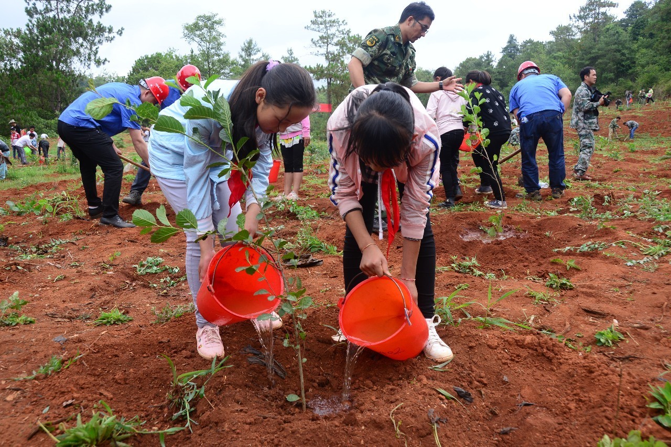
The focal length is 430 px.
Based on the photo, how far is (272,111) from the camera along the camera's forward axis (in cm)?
159

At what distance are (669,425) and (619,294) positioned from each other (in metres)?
1.15

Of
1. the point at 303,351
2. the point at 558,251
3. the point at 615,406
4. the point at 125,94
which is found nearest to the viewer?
the point at 615,406

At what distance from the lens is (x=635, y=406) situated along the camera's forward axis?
1.42 meters

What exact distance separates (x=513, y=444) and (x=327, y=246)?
92.5 inches

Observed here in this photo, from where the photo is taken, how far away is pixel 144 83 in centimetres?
410

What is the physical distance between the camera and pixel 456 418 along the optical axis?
1.54 m

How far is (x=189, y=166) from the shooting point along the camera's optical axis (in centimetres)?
175

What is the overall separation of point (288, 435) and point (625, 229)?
10.6 ft

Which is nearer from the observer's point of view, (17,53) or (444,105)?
(444,105)

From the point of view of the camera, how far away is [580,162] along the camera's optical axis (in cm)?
625

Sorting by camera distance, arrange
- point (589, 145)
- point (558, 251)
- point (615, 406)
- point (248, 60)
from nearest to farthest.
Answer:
point (615, 406) < point (558, 251) < point (589, 145) < point (248, 60)

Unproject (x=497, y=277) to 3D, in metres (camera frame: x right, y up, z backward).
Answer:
(1.11, -0.37, -2.93)

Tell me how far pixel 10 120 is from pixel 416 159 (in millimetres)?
22487

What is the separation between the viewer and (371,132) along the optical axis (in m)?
1.33

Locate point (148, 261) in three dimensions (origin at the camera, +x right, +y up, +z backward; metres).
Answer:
(-1.47, -0.30, -3.36)

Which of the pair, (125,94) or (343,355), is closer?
(343,355)

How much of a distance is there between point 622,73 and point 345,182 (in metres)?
33.9

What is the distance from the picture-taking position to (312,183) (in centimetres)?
685

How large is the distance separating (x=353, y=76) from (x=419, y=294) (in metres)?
1.90

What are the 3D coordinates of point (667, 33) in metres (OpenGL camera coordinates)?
(17.93, 10.29, -23.06)

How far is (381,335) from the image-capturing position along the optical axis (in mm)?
1834
